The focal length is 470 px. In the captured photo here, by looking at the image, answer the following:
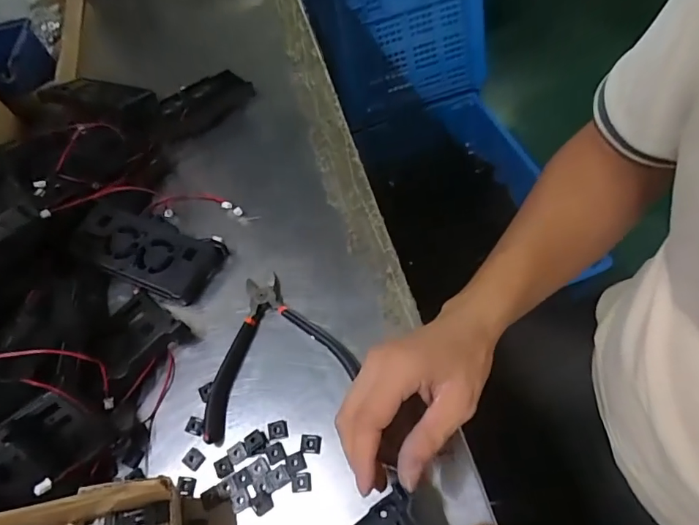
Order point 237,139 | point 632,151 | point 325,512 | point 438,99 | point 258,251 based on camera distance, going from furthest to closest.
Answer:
point 438,99
point 237,139
point 258,251
point 632,151
point 325,512

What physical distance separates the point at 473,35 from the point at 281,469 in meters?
1.062

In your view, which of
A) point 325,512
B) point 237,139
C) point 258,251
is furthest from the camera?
point 237,139

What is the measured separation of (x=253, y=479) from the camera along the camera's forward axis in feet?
1.109

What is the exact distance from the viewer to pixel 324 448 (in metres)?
0.342

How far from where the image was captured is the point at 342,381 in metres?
0.372

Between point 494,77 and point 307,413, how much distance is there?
65.50 inches

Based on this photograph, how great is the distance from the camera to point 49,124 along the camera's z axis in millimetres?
663

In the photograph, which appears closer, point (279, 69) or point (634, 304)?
point (634, 304)

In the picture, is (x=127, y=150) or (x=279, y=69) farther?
(x=279, y=69)

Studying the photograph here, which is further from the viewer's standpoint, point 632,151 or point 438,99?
point 438,99

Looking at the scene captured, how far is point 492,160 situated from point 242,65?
65.8 centimetres

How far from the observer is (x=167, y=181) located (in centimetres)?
52.4

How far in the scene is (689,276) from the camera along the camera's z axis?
318mm

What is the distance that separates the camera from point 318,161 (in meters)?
0.501

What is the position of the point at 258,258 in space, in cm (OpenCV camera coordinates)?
(-8.7, -0.3, 44.8)

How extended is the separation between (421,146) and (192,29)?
1.937 ft

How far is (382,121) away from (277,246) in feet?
2.754

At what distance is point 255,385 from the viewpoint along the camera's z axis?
380 millimetres

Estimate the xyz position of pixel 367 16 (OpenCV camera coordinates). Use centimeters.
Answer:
(3.9, -54.4, 107.2)

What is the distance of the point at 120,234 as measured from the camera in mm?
459

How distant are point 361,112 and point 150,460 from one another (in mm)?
1012

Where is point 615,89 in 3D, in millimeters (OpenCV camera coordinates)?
(202, -131, 370)
